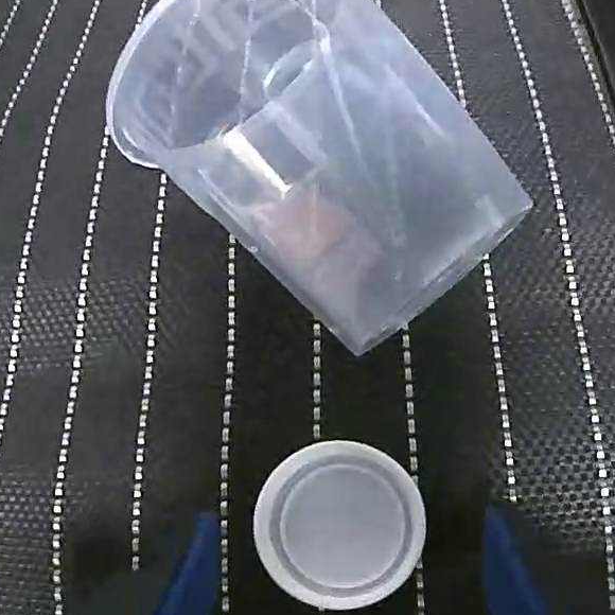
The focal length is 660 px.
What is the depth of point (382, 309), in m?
0.115
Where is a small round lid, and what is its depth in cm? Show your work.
Location: (336, 521)
Opposite edges: (253, 525), (424, 525)
Apparent span = 424 - 253 = 171 px
Real span: about 3.3 cm
Depth = focal length * real span / apparent span = 660 * 3.3 / 171 = 12.7 cm
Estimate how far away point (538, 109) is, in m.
0.164
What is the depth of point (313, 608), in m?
0.129
